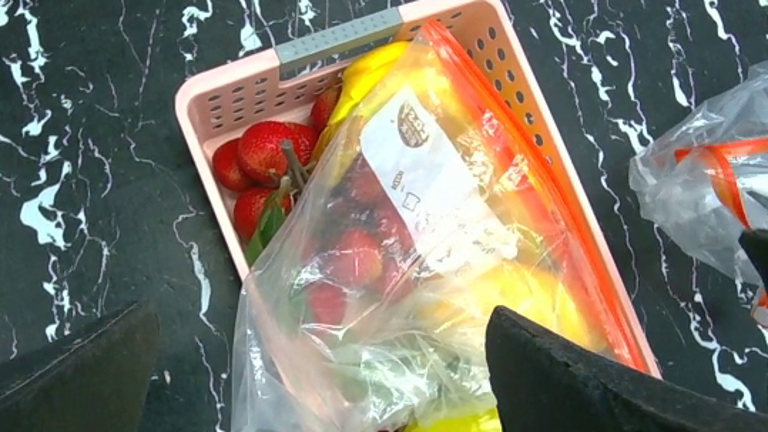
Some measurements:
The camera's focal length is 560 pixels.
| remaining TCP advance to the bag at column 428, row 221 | 13.1 centimeters. |
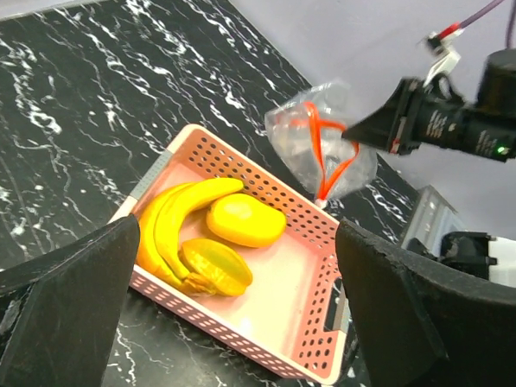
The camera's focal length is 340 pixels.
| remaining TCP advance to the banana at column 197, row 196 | 17.0 centimeters. |
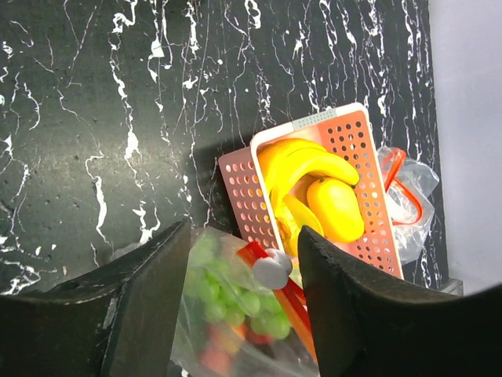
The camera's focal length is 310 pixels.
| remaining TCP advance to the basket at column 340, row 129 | 27.9 centimeters. |
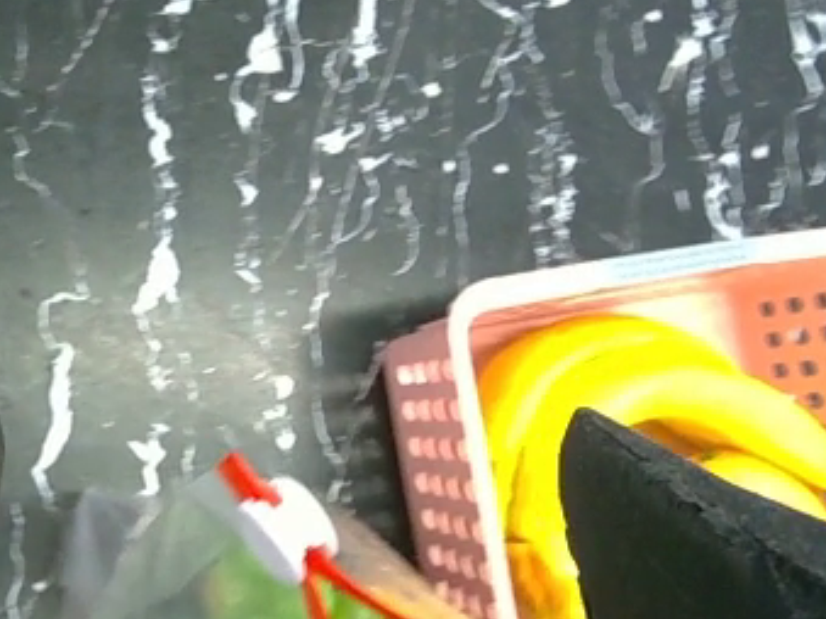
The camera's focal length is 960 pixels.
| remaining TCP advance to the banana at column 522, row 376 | 13.7 centimeters. |
